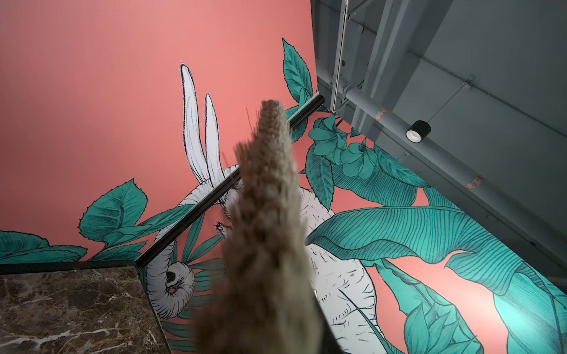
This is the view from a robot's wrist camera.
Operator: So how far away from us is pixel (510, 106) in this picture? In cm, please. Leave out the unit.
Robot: 195.3
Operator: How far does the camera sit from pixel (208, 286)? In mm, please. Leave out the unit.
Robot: 696
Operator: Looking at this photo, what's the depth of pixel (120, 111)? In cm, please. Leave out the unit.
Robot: 41.3
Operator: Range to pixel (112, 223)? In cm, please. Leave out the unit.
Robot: 57.4
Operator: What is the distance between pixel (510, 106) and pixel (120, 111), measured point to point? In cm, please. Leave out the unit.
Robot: 307.3
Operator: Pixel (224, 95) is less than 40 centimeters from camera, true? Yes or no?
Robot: no
